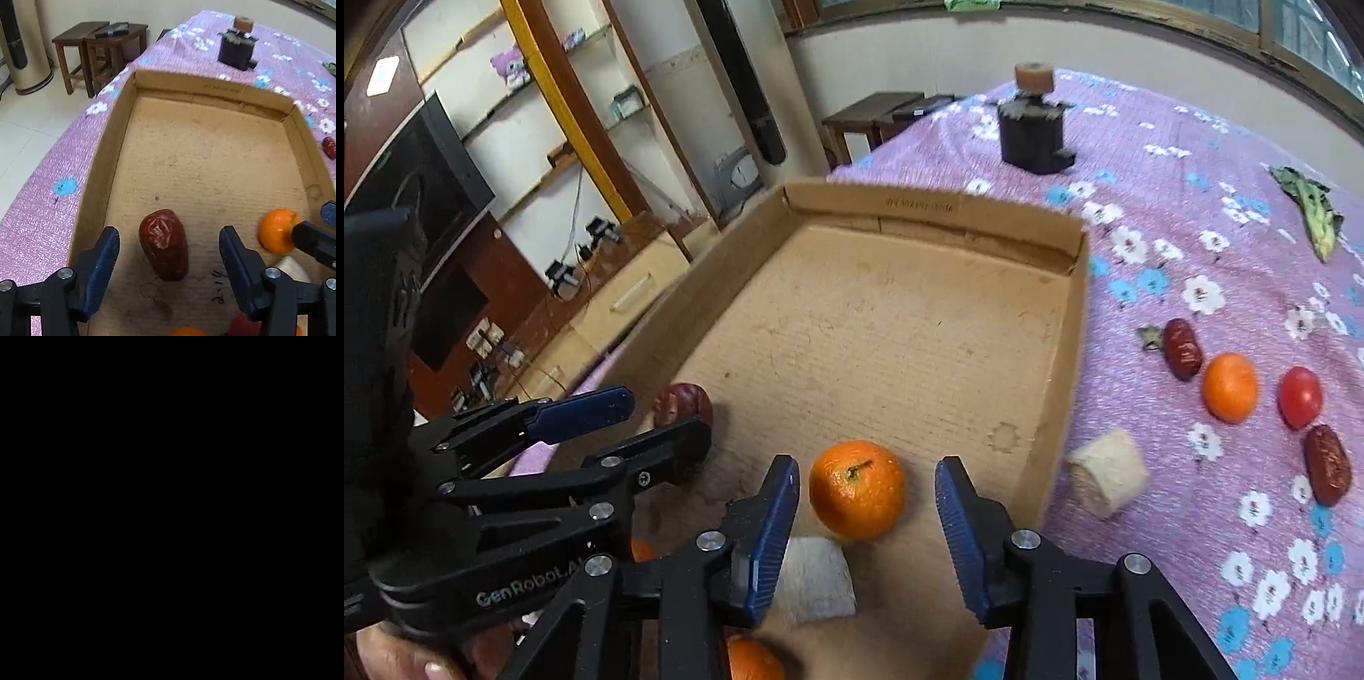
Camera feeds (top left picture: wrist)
> Find the real distance, not the image one, between the cardboard box seen at [211, 90] and the red date seen at [165, 245].
(A) 29.3 centimeters
(B) 18.3 centimeters
(C) 11.4 centimeters
(D) 7.1 centimeters
B
> Determine the physical width of the red date seen at [165, 245].
(A) 4.4 centimeters
(B) 6.8 centimeters
(C) 2.8 centimeters
(D) 10.5 centimeters
C
